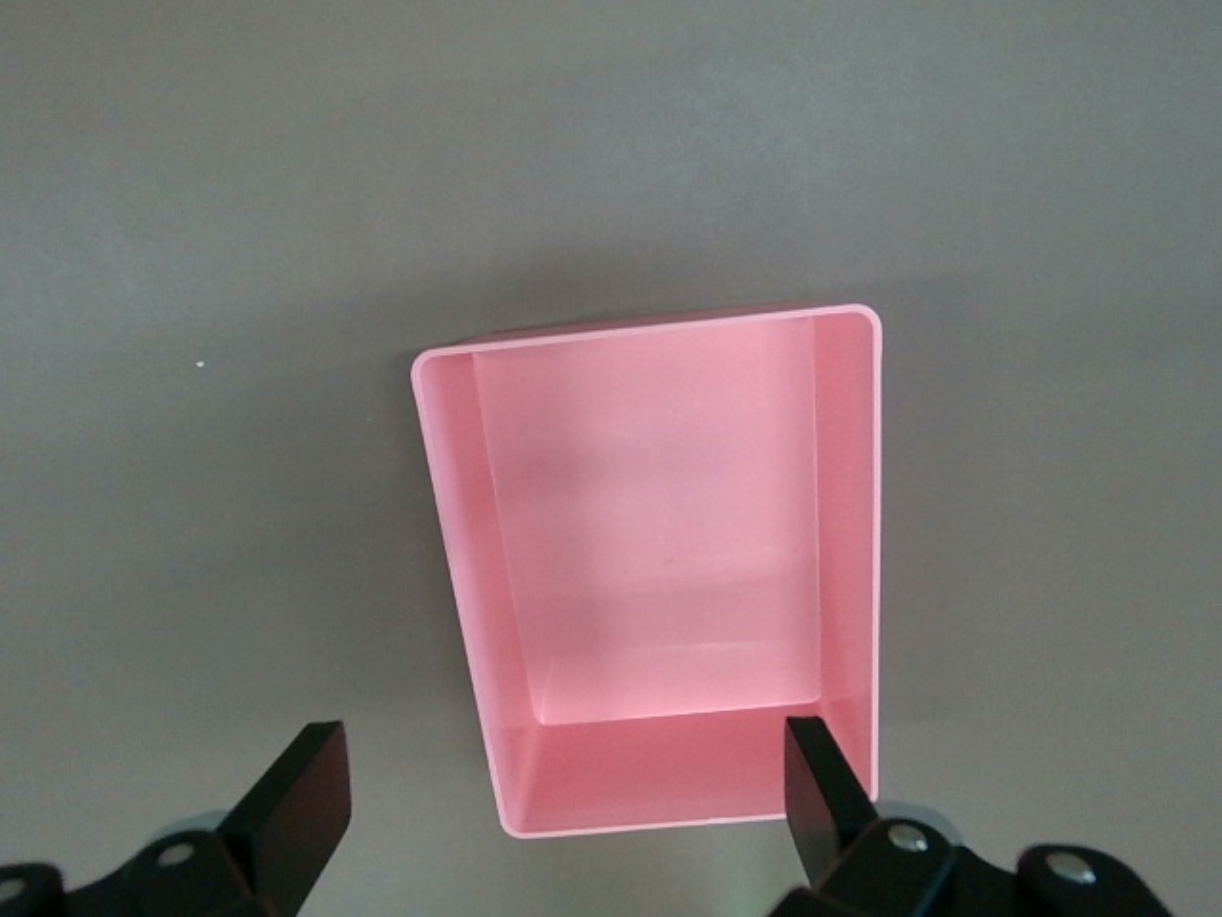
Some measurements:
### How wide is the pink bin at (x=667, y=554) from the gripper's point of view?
About 24.2 cm.

